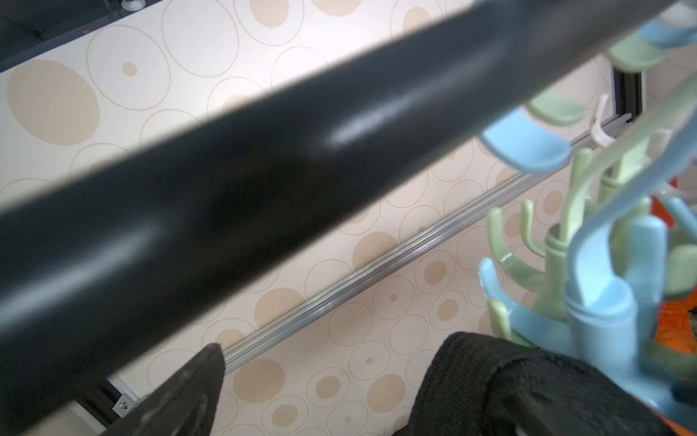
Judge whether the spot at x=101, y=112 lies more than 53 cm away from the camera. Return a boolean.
False

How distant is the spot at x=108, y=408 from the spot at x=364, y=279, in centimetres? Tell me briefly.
Looks like 50.2 cm.

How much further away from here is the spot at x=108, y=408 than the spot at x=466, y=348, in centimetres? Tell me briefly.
Just about 33.5 cm.

